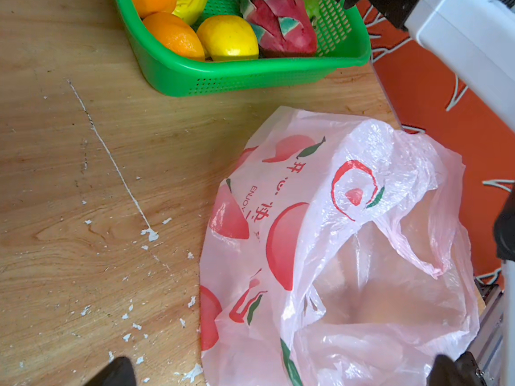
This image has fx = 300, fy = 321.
**Approach-axis distance from fingertips to the plastic bag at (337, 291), please. Reply in plain English.**
Looks like 258 mm.

**Which one, up or down in the camera frame, makes the tool point straight at the yellow fruit at (226, 35)? Reply in plain English.**
It's up.

**Which side of the fingers is the plastic bag on, and how far over? Reply in plain English.**
83 mm right.

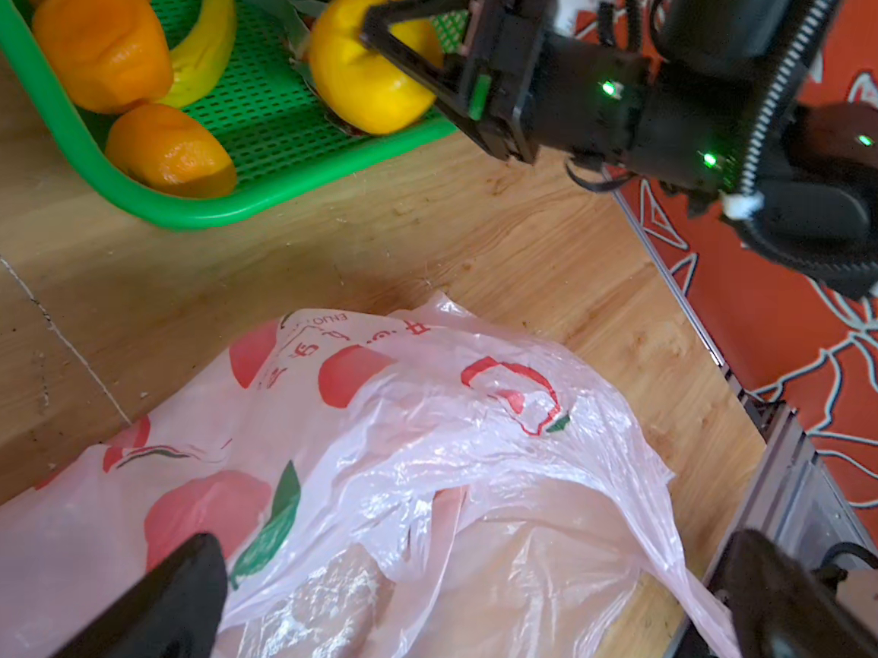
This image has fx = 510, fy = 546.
**Approach-axis distance from fingertips to the yellow fruit at (363, 85), please. Reply in plain English.**
Looks like 274 mm.

**Which one, up or down in the camera frame, makes the tool point straight at the yellow fruit at (363, 85)? Reply in plain English.**
It's up.

**Which side of the fingers is the plastic bag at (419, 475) on, and how far over? Reply in plain English.**
22 mm left.

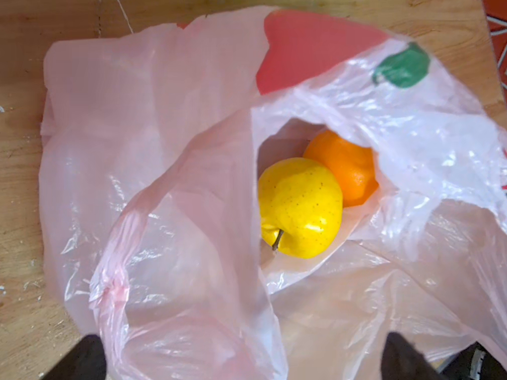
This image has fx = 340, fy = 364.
**Approach-axis distance from fingertips to the yellow fruit at (298, 189), please. Reply in plain English.**
Looks like 163 mm.

**Which side of the fingers is the yellow fruit at (298, 189) on, and how far over? Reply in plain English.**
48 mm right.

